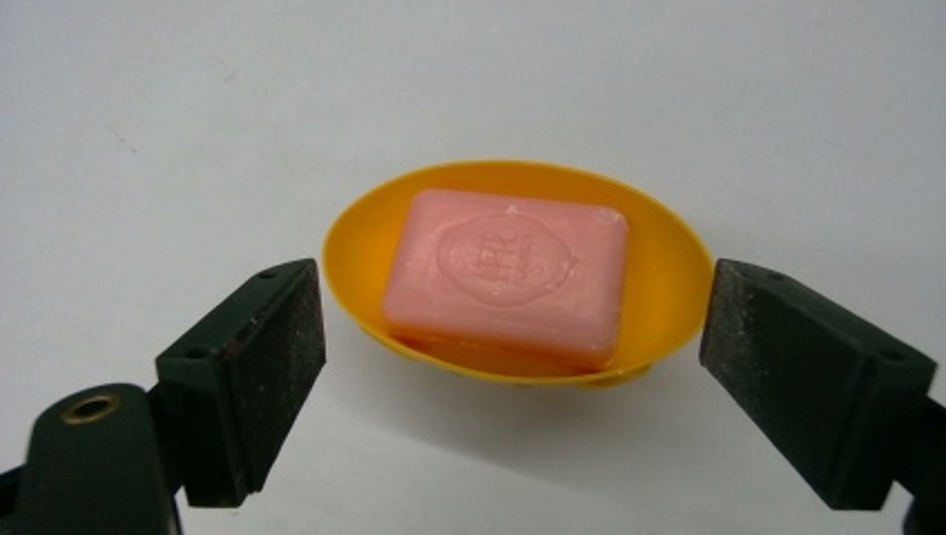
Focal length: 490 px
I need the 3D location of the pink soap bar in the camera's coordinate frame (x right, y down, z forward). What is it in cm? -> (1.1, 0.3, 15.5)
